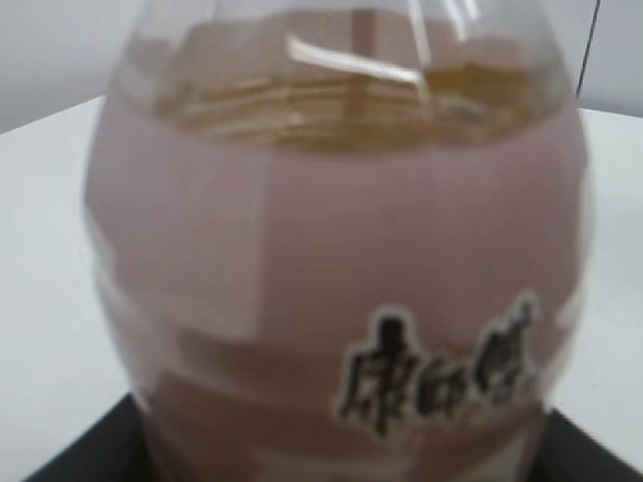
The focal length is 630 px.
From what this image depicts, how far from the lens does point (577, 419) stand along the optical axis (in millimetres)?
241

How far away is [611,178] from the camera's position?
0.414 m

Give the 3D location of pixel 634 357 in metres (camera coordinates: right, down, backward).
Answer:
(0.132, 0.049, -0.271)

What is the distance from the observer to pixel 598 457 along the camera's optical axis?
0.278 ft

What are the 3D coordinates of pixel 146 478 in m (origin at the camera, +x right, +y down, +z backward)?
(-0.025, 0.033, -0.090)

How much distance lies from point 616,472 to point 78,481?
0.219 feet

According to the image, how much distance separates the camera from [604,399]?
250mm

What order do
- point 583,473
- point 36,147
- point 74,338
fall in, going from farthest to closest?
point 36,147
point 74,338
point 583,473

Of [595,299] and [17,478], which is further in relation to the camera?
[595,299]

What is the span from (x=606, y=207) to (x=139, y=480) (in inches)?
14.01

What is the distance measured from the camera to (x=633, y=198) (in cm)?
39.2

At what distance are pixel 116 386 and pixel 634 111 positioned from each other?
48.4 cm

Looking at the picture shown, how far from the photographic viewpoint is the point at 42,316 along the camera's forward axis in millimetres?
277

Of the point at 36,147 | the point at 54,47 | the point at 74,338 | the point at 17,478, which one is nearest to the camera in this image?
the point at 17,478

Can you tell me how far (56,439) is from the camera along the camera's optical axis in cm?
22.3

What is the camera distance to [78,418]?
23.1cm

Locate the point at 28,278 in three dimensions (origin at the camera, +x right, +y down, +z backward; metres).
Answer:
(-0.139, 0.017, -0.300)

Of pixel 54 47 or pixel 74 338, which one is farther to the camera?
pixel 54 47

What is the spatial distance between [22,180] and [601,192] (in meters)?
0.356

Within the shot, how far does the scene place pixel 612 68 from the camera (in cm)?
53.4

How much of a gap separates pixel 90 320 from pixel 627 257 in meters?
0.270

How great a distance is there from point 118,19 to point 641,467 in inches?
22.03

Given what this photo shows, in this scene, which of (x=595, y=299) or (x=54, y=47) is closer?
(x=595, y=299)
